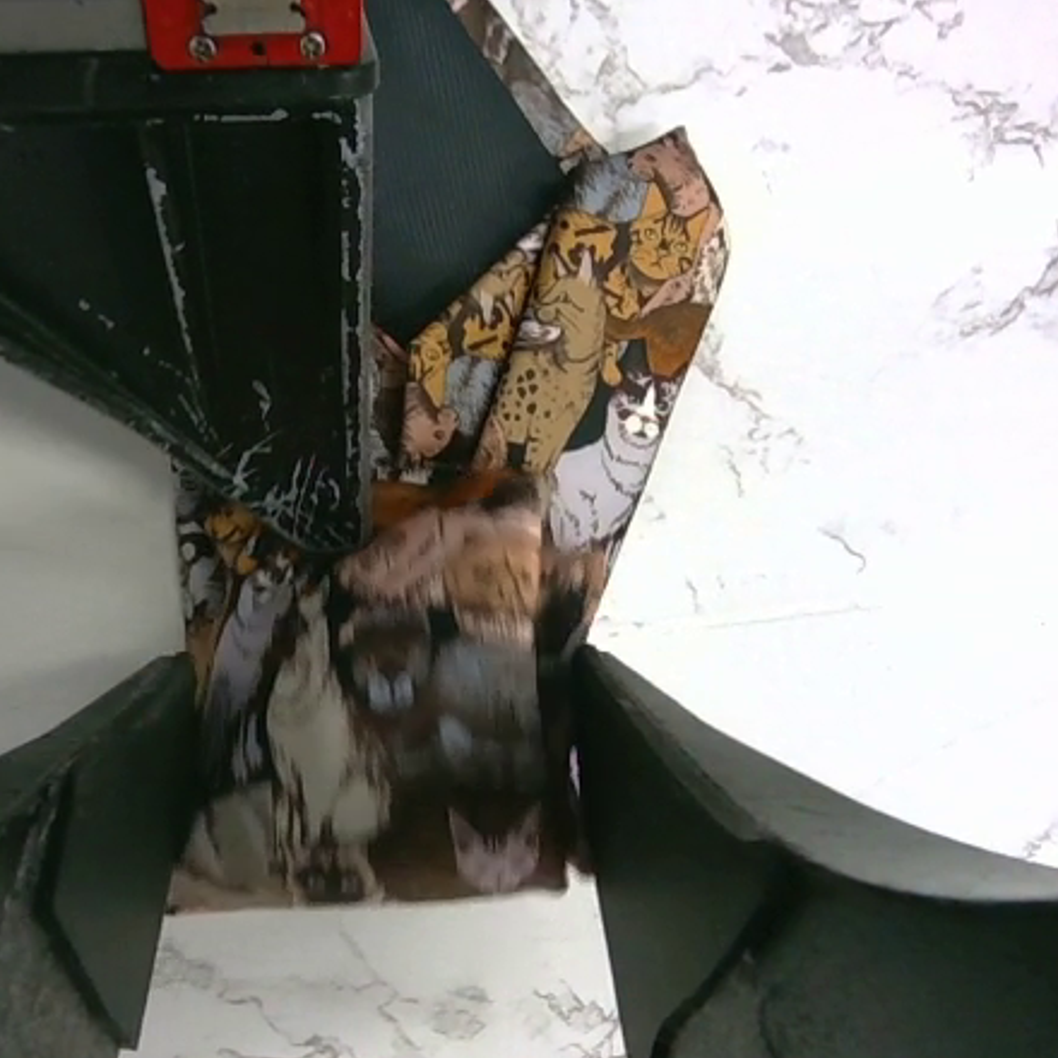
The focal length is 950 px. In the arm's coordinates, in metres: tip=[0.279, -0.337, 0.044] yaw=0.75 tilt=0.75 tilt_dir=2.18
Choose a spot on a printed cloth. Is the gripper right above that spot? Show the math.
Printed cloth: at (390, 729)
Where the gripper would land: (381, 677)
Offset right in the image: about -0.001 m
Offset up in the image: about -0.004 m
Image right, in the arm's axes = (cos(yaw), sin(yaw)) = (cos(0.75), sin(0.75)) = (0.732, 0.682)
Image up, in the arm's axes = (-sin(yaw), cos(yaw)) = (-0.682, 0.732)
Move = offset right * image right + offset up * image up = -0.001 * (0.732, 0.682) + (-0.004) * (-0.682, 0.732) = (0.002, -0.004) m
Goal = tip + move = (0.279, -0.337) + (0.002, -0.004) = (0.281, -0.341) m
Length of the move = sqrt(0.002^2 + (-0.004)^2) = 0.004 m
Lined up (within 0.02 m)? 0.004 < 0.02, so yes
